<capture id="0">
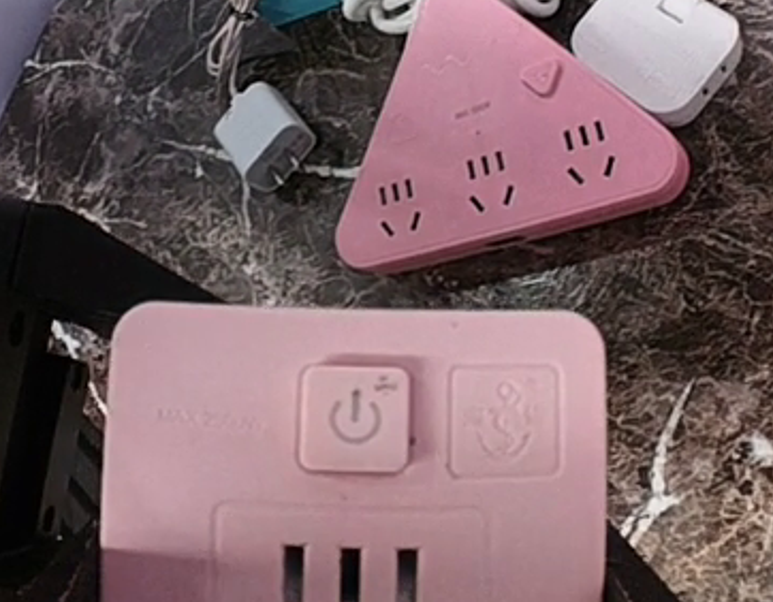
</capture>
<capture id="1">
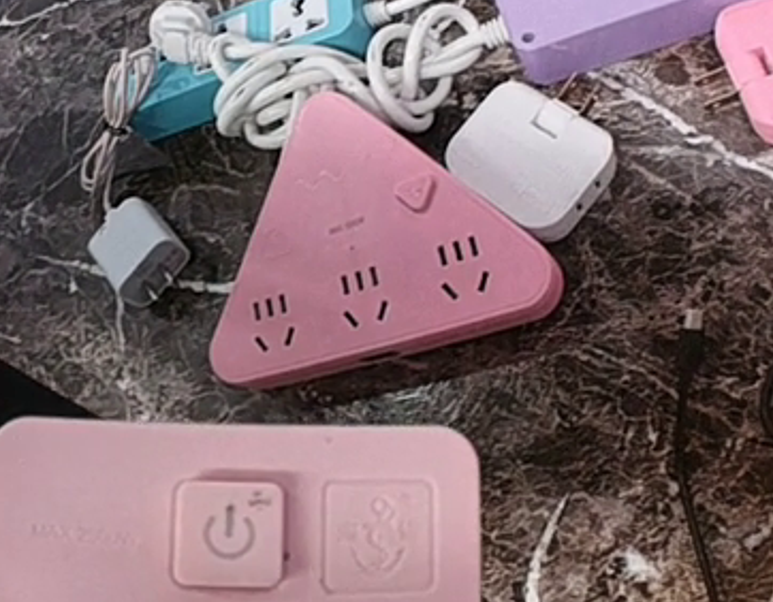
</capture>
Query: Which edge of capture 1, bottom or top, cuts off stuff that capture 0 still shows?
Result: bottom
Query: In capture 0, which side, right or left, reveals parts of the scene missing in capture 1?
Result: left
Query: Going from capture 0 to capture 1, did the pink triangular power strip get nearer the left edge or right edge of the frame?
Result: left edge
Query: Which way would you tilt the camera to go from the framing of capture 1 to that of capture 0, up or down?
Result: down
